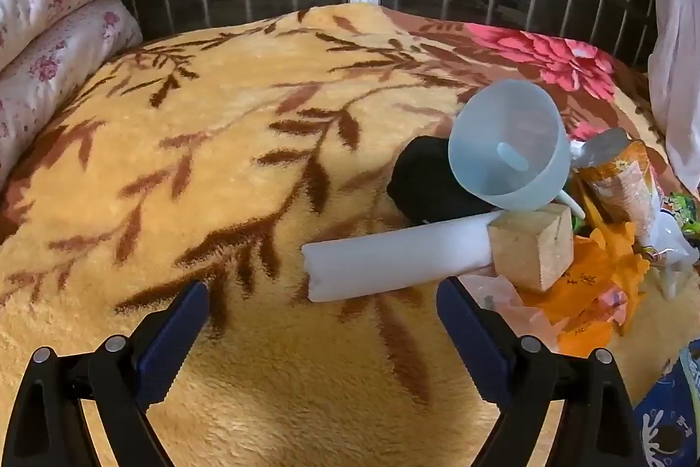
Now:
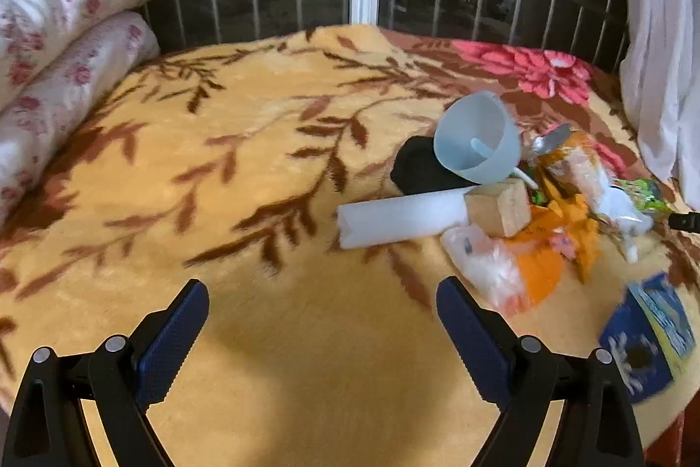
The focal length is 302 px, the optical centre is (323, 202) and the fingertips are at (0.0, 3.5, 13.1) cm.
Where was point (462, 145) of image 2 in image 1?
[485, 152]
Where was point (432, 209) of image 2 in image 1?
[442, 245]
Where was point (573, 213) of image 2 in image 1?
[618, 246]
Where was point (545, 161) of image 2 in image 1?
[589, 176]
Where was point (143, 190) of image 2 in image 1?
[90, 204]
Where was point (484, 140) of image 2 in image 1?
[516, 145]
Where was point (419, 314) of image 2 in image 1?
[410, 408]
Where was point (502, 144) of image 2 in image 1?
[552, 161]
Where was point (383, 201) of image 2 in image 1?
[371, 237]
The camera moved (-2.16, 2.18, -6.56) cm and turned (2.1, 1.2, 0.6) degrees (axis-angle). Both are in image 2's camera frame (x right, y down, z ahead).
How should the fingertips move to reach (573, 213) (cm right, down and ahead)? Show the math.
Match in image 1: (618, 246)
Lens distortion: too large to triangulate
Estimated depth ≈ 19.4 cm
Right of the camera ≈ 21.5 cm
Down from the camera ≈ 1.0 cm
From the fingertips = (right, down, depth) - fingertips = (21.5, 1.0, 19.4) - (0.0, 3.5, 13.1) = (21.5, -2.5, 6.3) cm
Would closing now pinch that exact spot? no
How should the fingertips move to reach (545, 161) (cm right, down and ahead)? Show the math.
Match in image 1: (589, 176)
Lens distortion: too large to triangulate
Estimated depth ≈ 21.3 cm
Right of the camera ≈ 19.6 cm
Down from the camera ≈ -3.6 cm
From the fingertips = (right, down, depth) - fingertips = (19.6, -3.6, 21.3) - (0.0, 3.5, 13.1) = (19.6, -7.1, 8.2) cm
Would closing now pinch that exact spot? no
